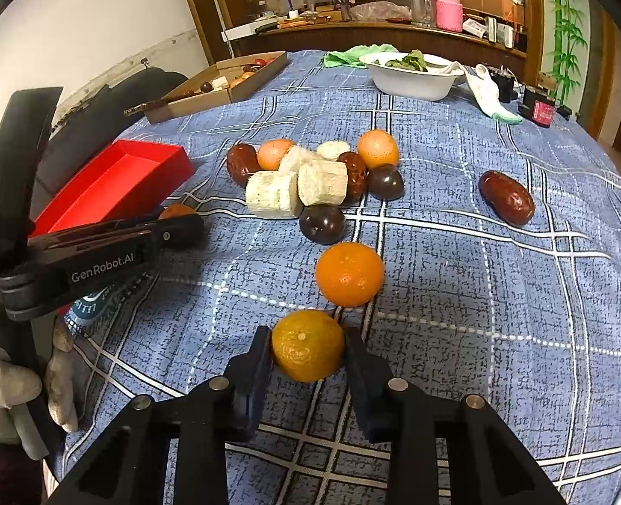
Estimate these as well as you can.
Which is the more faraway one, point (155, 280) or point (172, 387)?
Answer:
point (155, 280)
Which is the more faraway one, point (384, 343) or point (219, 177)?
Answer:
point (219, 177)
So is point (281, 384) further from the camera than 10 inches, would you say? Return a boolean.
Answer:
false
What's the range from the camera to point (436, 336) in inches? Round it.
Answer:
5 inches
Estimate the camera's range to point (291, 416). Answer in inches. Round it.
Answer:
4 inches
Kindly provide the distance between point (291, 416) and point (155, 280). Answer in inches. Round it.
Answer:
5 inches
